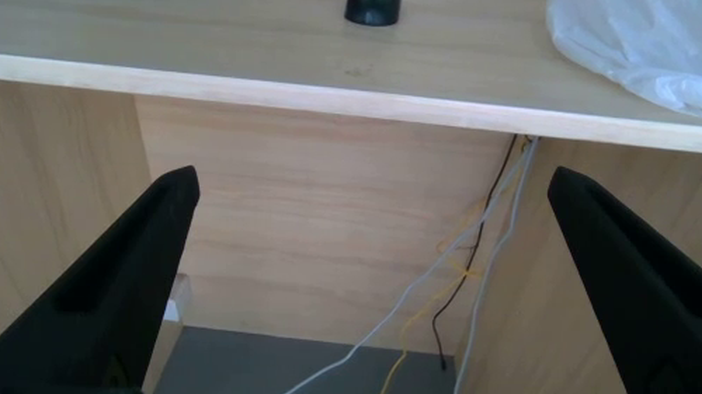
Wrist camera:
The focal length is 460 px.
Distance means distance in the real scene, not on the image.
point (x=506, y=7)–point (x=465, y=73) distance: 223 mm
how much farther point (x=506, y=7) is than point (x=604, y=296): 387 mm
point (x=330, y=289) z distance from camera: 1056 mm
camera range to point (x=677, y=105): 299 mm
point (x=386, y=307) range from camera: 1076 mm
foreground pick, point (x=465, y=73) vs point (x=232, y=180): point (x=465, y=73)
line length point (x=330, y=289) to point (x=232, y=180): 350 mm
